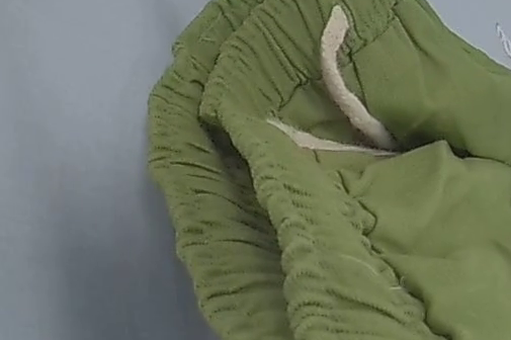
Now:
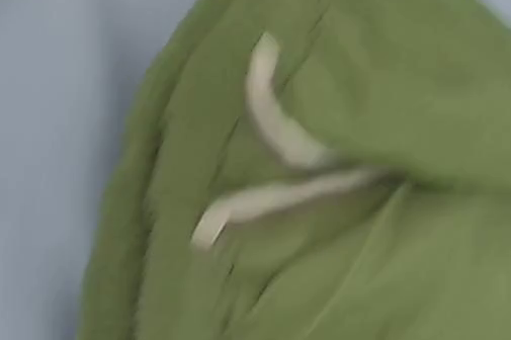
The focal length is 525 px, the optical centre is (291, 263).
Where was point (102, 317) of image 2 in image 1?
moved
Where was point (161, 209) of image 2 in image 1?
moved
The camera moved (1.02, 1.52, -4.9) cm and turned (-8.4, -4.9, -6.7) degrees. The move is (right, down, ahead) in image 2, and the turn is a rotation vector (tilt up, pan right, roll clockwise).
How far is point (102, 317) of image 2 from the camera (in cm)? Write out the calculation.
Same point in image 1: it moved, so can't triangulate
Depth ≈ 14.5 cm
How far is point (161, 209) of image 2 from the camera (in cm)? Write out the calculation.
Same point in image 1: it moved, so can't triangulate
Depth ≈ 14.7 cm
